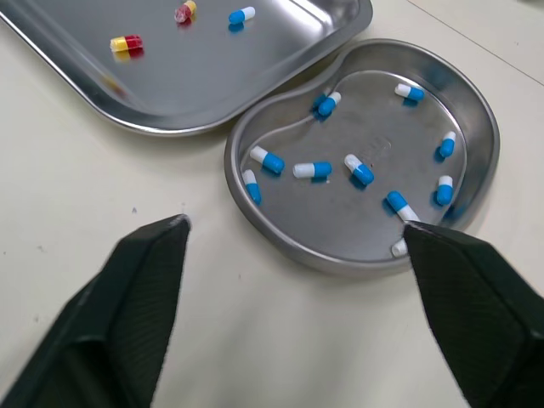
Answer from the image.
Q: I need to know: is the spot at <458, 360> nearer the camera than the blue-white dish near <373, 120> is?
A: yes
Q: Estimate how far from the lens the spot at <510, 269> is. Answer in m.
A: 0.067 meters
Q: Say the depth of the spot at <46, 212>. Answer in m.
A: 0.153 meters
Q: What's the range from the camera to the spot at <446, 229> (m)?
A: 0.089 meters
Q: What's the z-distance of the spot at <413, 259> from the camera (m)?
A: 0.097 meters
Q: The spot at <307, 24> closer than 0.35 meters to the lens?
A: yes
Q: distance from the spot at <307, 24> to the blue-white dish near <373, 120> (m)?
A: 0.103 meters
